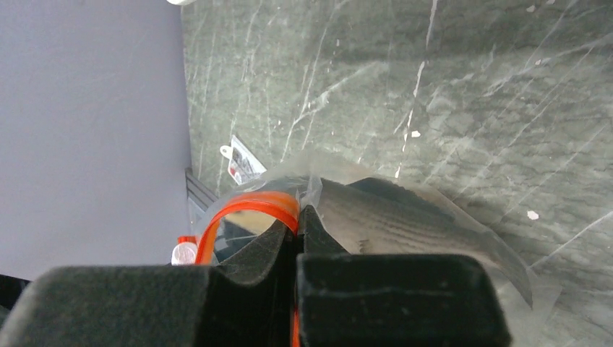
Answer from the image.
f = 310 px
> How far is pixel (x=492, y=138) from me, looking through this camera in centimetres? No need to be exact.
around 24 cm
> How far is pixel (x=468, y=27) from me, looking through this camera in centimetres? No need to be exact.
around 24 cm
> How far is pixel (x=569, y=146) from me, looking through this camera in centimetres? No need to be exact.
around 21 cm
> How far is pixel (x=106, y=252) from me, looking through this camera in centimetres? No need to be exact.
around 67 cm
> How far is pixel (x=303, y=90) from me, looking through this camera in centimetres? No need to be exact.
around 39 cm
